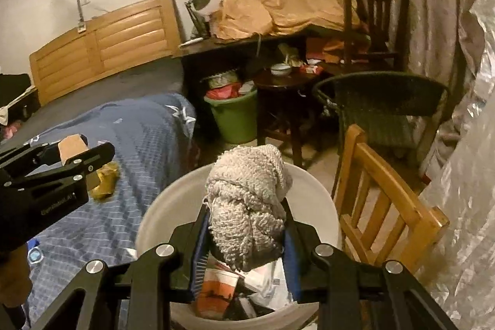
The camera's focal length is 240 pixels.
Query: From the camera's view, which way should the wooden chair at (381, 202) be slid if it is meant to get closer to the sponge at (73, 146) sideways: right or left?
Result: Left.
Query: If the wooden chair at (381, 202) rolls and bumps the sponge at (73, 146), does the sponge at (73, 146) get pushed right or left as the camera sees it?
Result: Left.
Query: If this photo were rotated 180 degrees, would the white bucket at (168, 213) end up left of centre?
Result: No.
